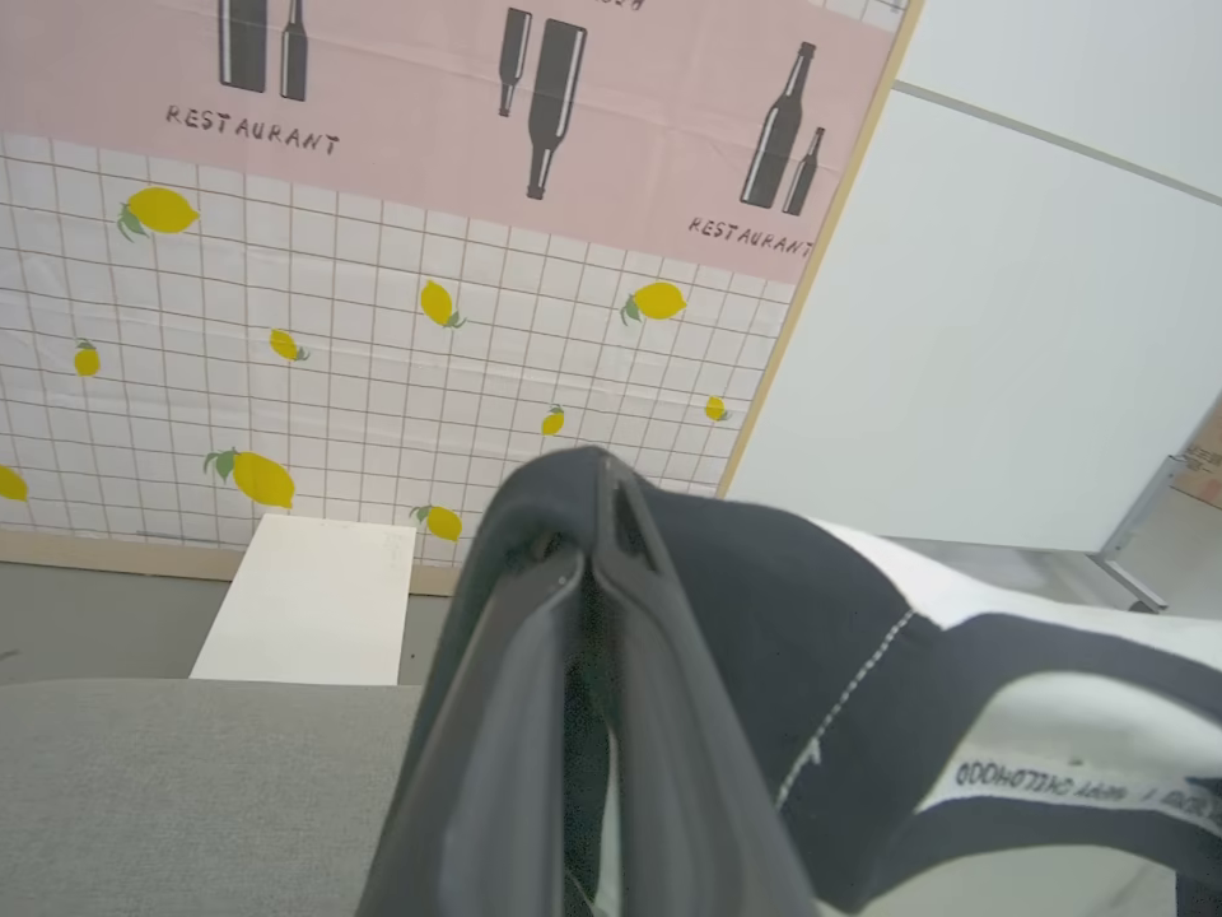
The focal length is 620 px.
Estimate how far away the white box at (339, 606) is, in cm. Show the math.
Actual span ≈ 21.8 cm
Edge pixels: (225, 594), (405, 613)
Apparent span = √((405 - 225)² + (613 - 594)²) = 181 px
Distance from the camera = focal length × actual span / apparent span = 620 × 21.8 / 181 = 74.7 cm
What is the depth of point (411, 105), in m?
0.650
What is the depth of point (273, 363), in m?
0.765
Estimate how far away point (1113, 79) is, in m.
0.949
